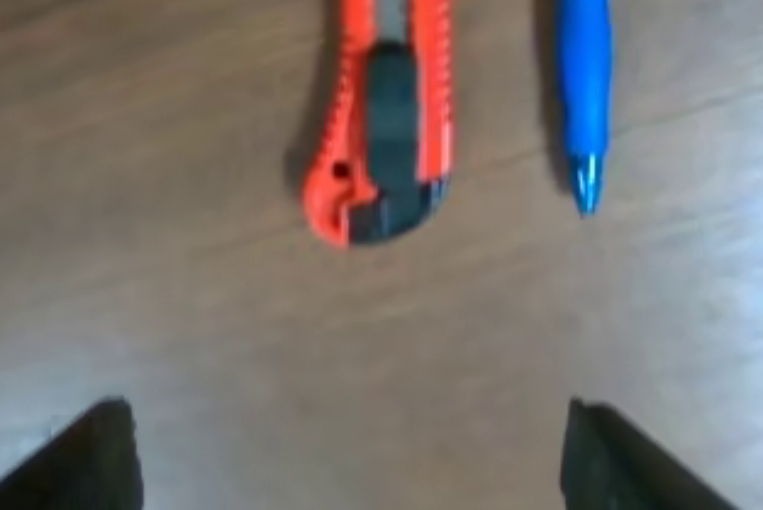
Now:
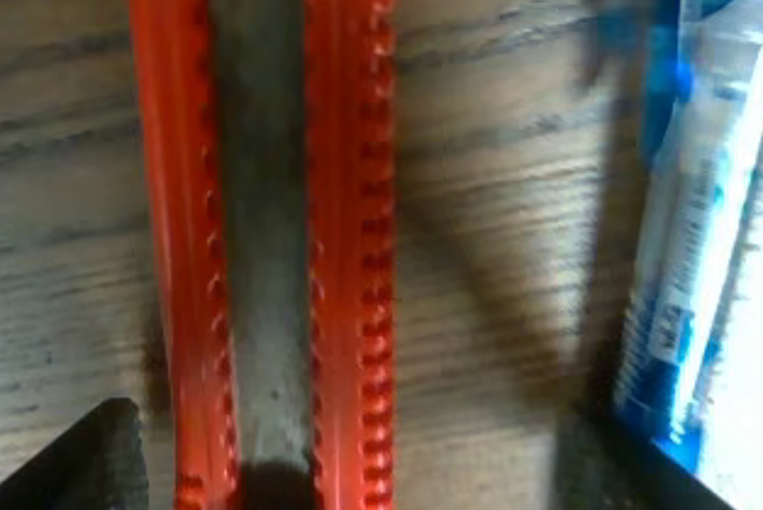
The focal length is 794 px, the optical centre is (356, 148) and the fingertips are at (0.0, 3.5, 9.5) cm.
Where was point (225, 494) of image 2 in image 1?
[366, 47]
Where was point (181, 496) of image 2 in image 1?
[343, 48]
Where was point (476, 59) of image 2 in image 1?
out of view
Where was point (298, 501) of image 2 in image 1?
[403, 47]
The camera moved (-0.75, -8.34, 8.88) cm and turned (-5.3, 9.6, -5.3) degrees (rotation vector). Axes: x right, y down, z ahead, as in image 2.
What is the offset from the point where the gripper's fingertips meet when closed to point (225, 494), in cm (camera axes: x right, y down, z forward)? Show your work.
In image 1: (366, 47)
Lens distortion: small
Without the rotation = (366, 47) rotated by (5.3, -9.6, 5.3) degrees = (244, -35)
Parallax in y = -35 - 494 = -529 px
Pixels from centre = -35 - 148 = -183 px
Depth = (focal length * move down - pixels from centre * move ahead) / parallax = (794 * (-8.34) - (-183) * 8.88) / (-529) = (-6621.96 - (-1625.04)) / (-529) = -4996.92 / (-529) = 9.4 cm
Right of the camera = (x - centre x) * depth / focal length = (225 - 356) * 9.4 / 794 = -1.6 cm
Down from the camera = (y - centre y) * depth / focal length = (494 - 148) * 9.4 / 794 = 4.1 cm
From the fingertips = (right, down, depth) - fingertips = (-1.6, 4.1, 9.4) - (0.0, 3.5, 9.5) = (-1.6, 0.6, -0.1) cm
Between the fingers? yes
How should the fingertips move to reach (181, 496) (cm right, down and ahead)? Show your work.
In image 1: (343, 48)
Lens distortion: small
Without the rotation = (343, 48) rotated by (5.3, -9.6, 5.3) degrees = (220, -37)
Parallax in y = -37 - 496 = -533 px
Pixels from centre = -37 - 148 = -185 px
Depth = (focal length * move down - pixels from centre * move ahead) / parallax = (794 * (-8.34) - (-185) * 8.88) / (-533) = (-6621.96 - (-1642.8)) / (-533) = -4979.16 / (-533) = 9.3 cm
Right of the camera = (x - centre x) * depth / focal length = (181 - 356) * 9.3 / 794 = -2.0 cm
Down from the camera = (y - centre y) * depth / focal length = (496 - 148) * 9.3 / 794 = 4.1 cm
From the fingertips = (right, down, depth) - fingertips = (-2.0, 4.1, 9.3) - (0.0, 3.5, 9.5) = (-2.0, 0.6, -0.2) cm
Between the fingers? maybe
